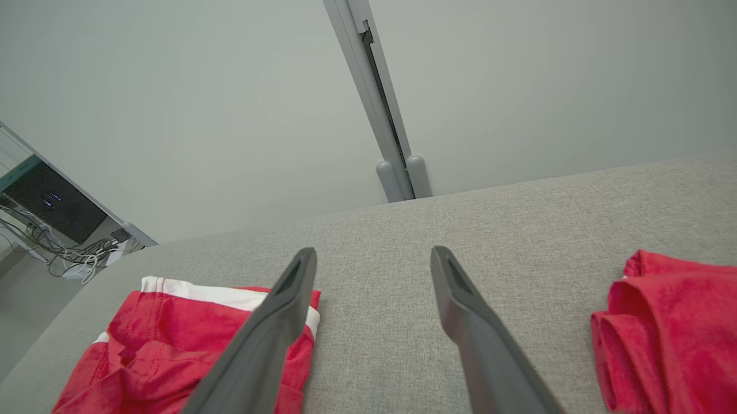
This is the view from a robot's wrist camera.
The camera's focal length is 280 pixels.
depth at the spot at pixel (572, 327) (mm) ... 170
lens-to-spot at pixel (671, 82) distance (mm) ... 410
the spot at pixel (493, 148)-the spot at pixel (80, 276) closer to camera ... spot at pixel (493, 148)
larger camera distance the spot at pixel (592, 135) or the spot at pixel (611, 15) ... spot at pixel (592, 135)
the spot at pixel (382, 233) depth value (mm) ... 322
